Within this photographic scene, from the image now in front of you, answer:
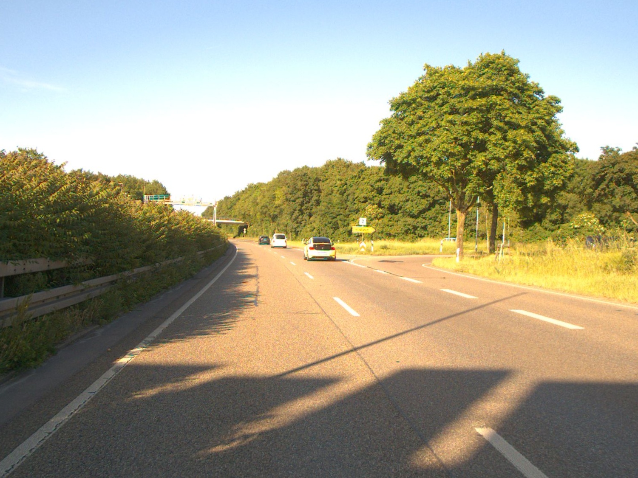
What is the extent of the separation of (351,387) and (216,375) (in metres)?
1.59

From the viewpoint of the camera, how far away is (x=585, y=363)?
889cm

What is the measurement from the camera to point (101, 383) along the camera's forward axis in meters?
7.22

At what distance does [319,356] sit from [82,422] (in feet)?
12.8

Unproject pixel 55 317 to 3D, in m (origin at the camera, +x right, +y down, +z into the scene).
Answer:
(-3.54, 1.00, 9.11)

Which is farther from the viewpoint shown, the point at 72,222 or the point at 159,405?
the point at 72,222

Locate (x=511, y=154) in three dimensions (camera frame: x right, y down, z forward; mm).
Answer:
(11340, -4761, 40891)

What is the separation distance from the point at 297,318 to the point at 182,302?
382 cm

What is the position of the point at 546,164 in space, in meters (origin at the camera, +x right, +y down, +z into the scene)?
(14.75, -4.64, 44.91)

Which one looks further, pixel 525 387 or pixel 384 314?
pixel 384 314

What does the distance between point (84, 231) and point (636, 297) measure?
14.0 m

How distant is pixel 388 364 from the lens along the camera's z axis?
857cm

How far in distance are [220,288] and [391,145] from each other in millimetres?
25328

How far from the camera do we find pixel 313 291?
20037mm

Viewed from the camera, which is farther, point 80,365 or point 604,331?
point 604,331

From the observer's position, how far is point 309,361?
8.68m

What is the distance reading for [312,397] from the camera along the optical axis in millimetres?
6787

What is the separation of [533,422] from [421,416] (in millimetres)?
958

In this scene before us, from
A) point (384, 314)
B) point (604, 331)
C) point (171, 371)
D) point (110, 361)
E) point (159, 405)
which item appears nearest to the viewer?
point (159, 405)

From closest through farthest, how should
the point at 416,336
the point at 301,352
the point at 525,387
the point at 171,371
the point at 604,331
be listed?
the point at 525,387
the point at 171,371
the point at 301,352
the point at 416,336
the point at 604,331

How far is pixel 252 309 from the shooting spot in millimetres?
14670

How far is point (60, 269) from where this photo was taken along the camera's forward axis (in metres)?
10.4

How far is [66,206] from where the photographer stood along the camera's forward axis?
1023cm
